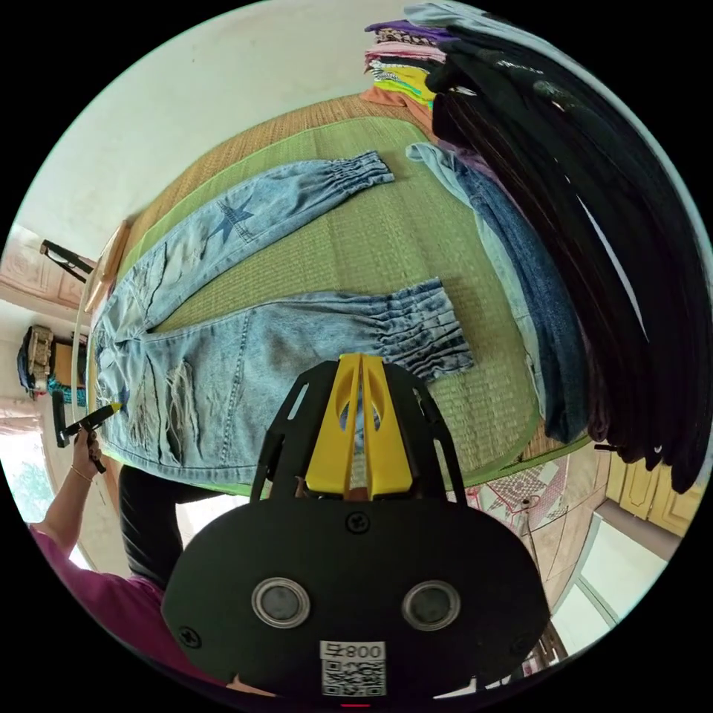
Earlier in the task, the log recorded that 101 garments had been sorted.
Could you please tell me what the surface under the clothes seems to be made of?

It seems to be made of woven straw or a similar plant fibre.

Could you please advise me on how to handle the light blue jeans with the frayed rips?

Grip them by the intact fabric, such as the waistband or cuffs, so the frayed rips don't catch or tear further.

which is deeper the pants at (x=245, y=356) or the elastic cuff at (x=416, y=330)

the pants

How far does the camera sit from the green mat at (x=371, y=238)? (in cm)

23.6 centimetres

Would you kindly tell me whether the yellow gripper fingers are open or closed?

The yellow gripper fingers are closed, or very nearly so.

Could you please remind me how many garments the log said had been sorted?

The log said that 101 garments had been sorted.

